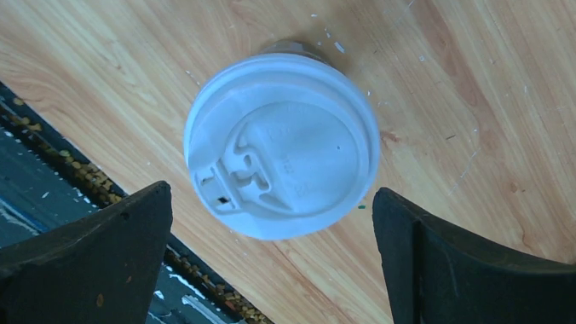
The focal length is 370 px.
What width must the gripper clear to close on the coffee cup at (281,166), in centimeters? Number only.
8.6
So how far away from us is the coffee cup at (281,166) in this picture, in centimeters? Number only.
16.1
